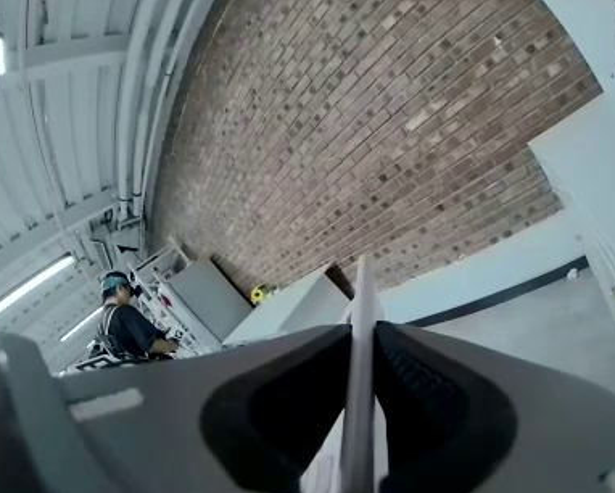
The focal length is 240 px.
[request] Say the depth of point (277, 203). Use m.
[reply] The camera is 1.726 metres from point (277, 203).
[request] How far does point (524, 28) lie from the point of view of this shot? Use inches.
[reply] Somewhere near 17.9 inches.
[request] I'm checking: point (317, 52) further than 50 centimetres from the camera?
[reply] yes
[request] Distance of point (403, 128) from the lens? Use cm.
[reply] The depth is 97.7 centimetres.
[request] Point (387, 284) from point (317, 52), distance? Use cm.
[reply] About 144.5 centimetres, straight-line.
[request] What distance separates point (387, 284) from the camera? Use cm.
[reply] Looks like 157.1 centimetres.
